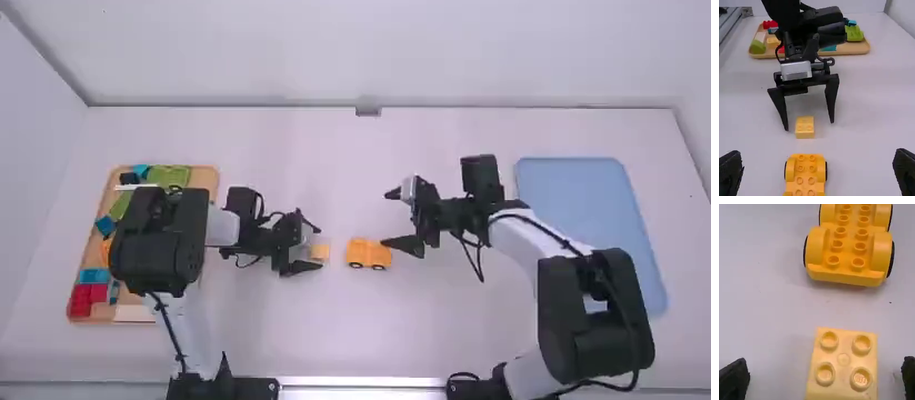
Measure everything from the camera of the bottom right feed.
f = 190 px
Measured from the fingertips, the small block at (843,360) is 1.3 cm away.
